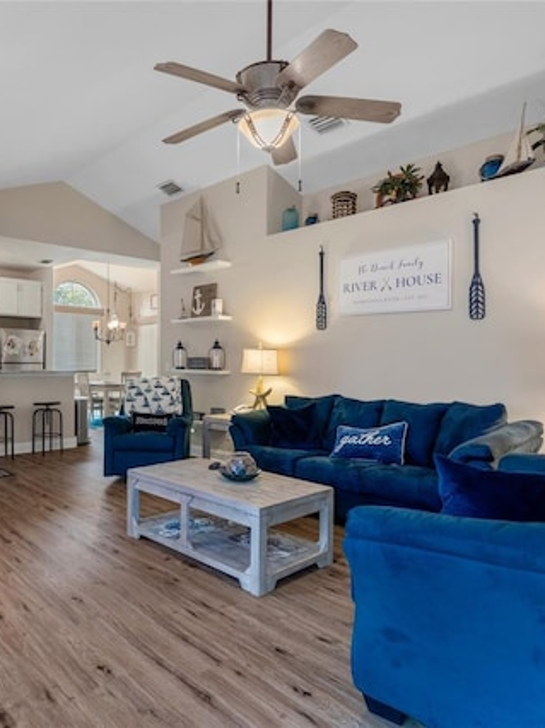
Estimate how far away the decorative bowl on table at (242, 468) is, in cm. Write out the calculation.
Opposite edges: (219, 470), (261, 470)
Real size ≈ 25.7 cm
Size in the image = 261 − 219 = 42 px
Focal length ≈ 530 px
Depth = focal length × real size / size in the image = 530 × 25.7 / 42 = 324.3 cm
